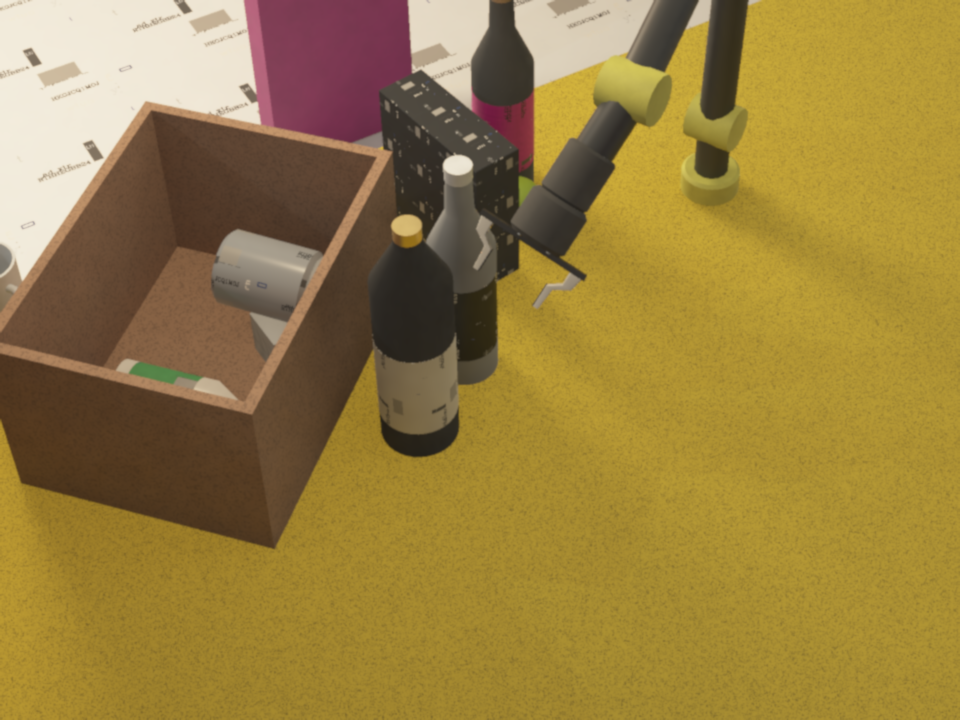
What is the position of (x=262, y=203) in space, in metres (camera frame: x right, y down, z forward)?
(-0.254, -0.182, 2.191)

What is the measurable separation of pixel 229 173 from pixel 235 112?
1.79 meters

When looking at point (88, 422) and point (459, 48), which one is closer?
point (88, 422)

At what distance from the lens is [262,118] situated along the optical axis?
375.3 cm

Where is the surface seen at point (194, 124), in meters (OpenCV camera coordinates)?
(-0.324, -0.267, 2.131)

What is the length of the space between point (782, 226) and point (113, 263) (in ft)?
2.65

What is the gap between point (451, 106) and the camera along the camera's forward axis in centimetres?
217.3

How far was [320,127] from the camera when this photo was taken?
148.37 inches

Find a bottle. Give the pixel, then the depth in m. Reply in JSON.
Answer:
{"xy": [414, 344], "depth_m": 1.935}

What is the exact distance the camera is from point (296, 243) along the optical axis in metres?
2.22

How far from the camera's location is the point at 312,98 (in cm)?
370.6

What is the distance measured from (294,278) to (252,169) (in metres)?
0.17

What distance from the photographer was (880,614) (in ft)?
6.30

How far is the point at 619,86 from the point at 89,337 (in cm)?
67.9

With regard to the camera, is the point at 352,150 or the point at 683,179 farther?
the point at 683,179

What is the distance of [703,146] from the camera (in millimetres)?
2281

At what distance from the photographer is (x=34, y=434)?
1977 millimetres

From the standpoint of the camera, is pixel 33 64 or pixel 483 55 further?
pixel 33 64
